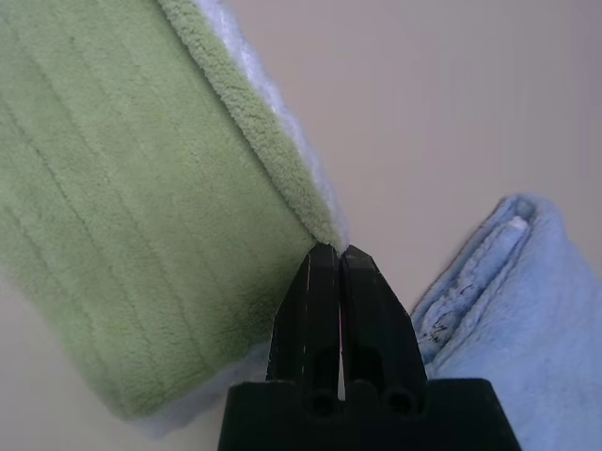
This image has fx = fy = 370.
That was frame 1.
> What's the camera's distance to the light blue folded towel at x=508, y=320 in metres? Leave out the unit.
0.160
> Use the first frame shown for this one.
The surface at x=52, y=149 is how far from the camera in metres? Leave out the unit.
0.119
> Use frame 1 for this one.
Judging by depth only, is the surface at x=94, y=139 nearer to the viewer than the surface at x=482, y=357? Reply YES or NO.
YES.
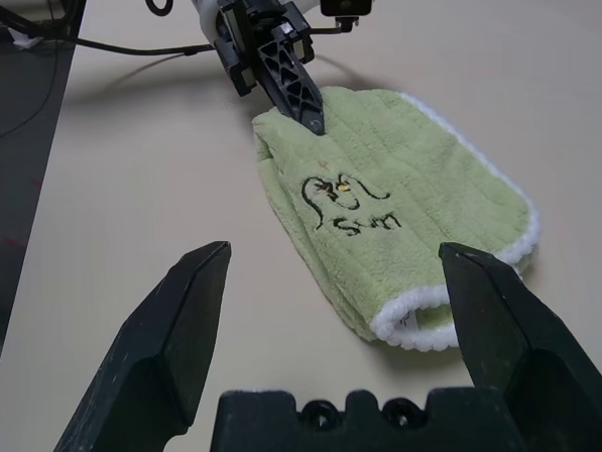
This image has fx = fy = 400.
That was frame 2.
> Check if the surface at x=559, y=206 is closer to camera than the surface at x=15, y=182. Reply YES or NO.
YES.
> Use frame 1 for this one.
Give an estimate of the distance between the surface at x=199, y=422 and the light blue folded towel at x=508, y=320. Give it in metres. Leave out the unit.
0.134
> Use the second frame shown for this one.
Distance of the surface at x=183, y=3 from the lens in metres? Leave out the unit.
0.463
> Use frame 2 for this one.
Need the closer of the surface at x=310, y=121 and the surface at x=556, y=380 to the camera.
surface at x=556, y=380
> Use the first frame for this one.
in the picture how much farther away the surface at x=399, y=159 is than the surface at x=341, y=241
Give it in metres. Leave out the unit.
0.063
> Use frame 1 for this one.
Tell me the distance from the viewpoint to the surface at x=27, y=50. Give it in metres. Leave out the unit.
0.121
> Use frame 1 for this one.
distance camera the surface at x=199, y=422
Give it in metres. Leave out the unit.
0.132
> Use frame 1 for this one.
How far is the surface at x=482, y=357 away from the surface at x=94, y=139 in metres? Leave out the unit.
0.165
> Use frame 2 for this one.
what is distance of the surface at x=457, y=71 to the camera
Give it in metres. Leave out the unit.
0.387
